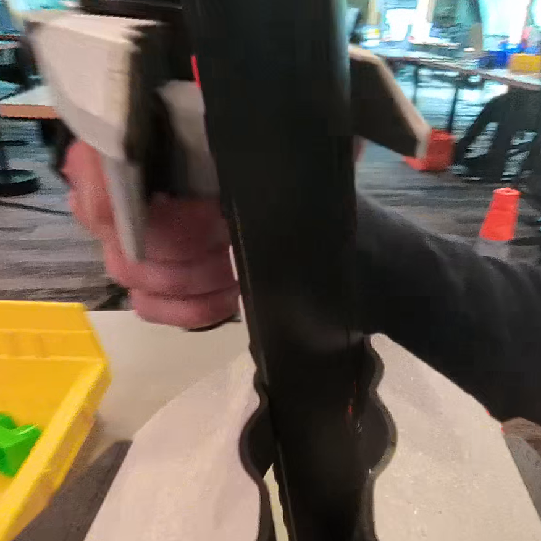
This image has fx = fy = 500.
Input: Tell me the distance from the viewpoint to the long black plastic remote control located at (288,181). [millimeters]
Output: 87 millimeters
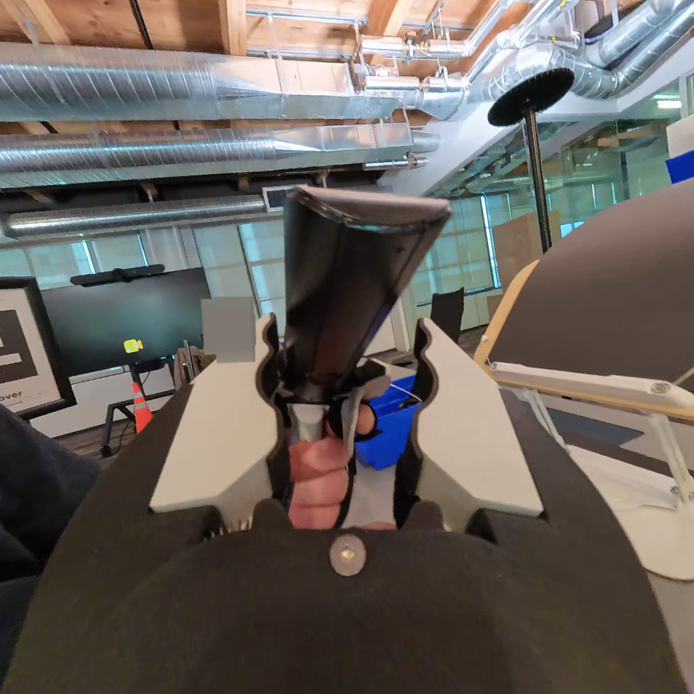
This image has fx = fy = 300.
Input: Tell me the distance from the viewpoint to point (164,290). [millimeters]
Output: 3544 millimeters
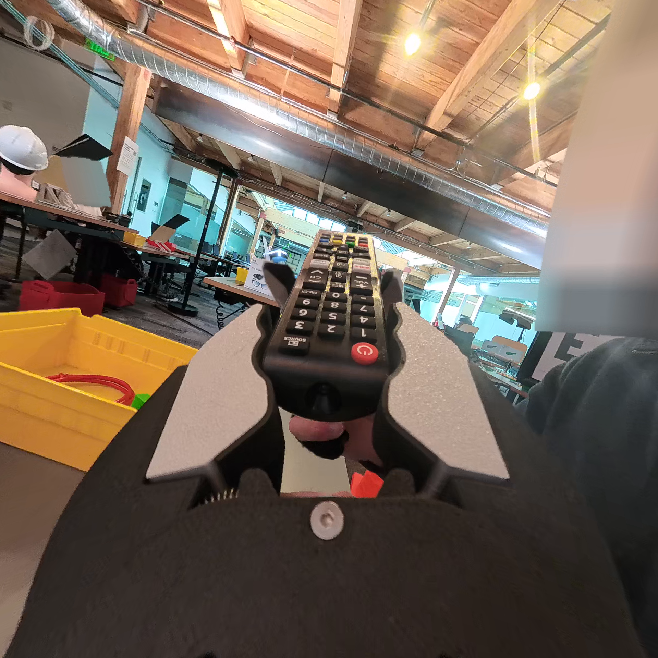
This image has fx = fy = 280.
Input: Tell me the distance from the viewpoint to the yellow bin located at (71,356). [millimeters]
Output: 492 millimeters
